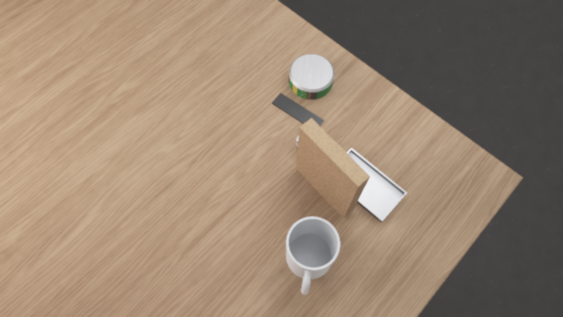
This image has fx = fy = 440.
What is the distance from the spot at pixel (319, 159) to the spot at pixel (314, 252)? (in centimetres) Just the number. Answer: 16.0
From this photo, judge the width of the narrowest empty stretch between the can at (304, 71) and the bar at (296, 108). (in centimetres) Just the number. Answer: 1.3
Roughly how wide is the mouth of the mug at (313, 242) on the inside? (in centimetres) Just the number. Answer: 7.1
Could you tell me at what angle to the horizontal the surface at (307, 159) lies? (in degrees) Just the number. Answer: 90
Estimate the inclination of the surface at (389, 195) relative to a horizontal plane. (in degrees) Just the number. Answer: 0
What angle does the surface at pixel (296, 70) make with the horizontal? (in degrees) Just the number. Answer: 0
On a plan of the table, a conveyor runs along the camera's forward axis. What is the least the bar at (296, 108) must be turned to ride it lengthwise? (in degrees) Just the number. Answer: 54
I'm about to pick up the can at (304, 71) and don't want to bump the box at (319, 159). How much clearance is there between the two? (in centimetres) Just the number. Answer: 12.1
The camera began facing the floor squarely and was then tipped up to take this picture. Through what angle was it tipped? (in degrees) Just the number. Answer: 24
